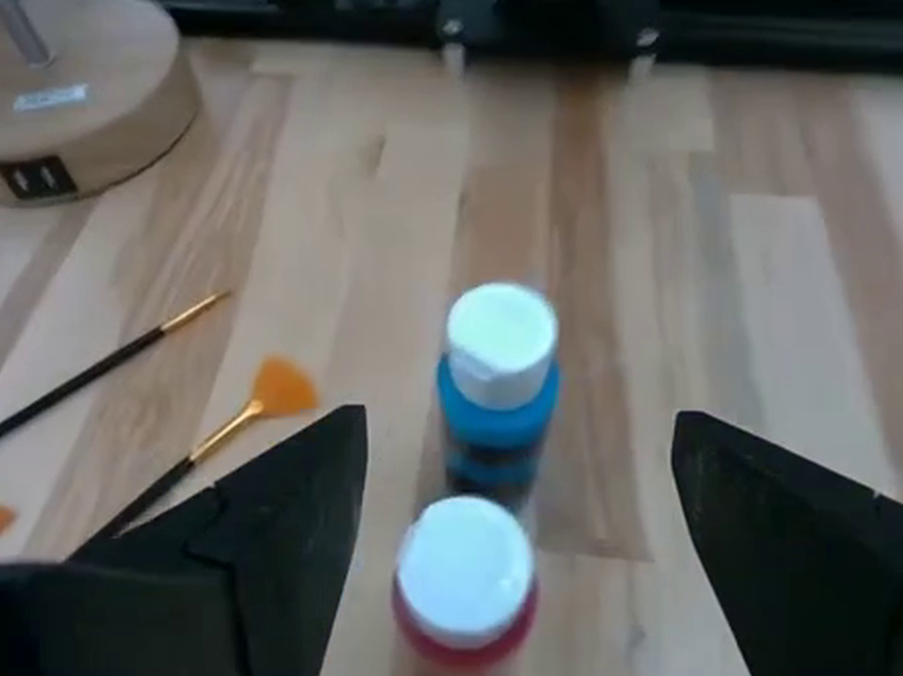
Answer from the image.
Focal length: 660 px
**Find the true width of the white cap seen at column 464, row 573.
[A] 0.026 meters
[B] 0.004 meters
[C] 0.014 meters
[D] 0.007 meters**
[A]

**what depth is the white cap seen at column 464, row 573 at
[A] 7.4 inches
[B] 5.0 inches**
[B]

